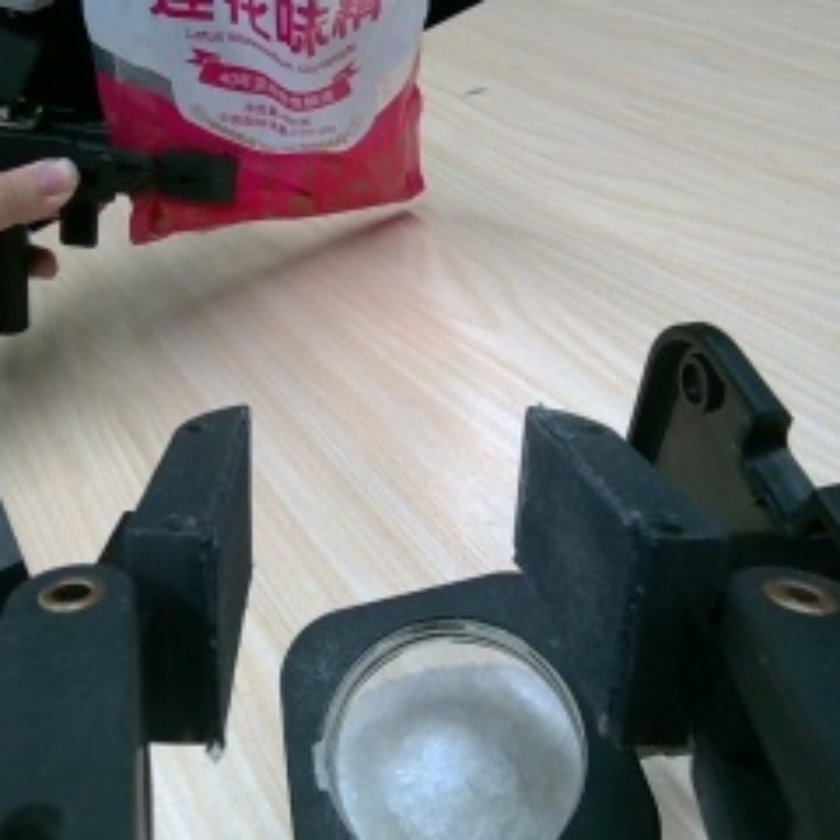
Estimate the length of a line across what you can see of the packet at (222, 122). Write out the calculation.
Physical span ≈ 15.0 cm
Edge pixels: (106, 122), (418, 122)
Apparent span = 418 − 106 = 312 px
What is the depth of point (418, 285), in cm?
39.1
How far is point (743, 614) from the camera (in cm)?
6.5
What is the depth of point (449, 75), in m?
0.53
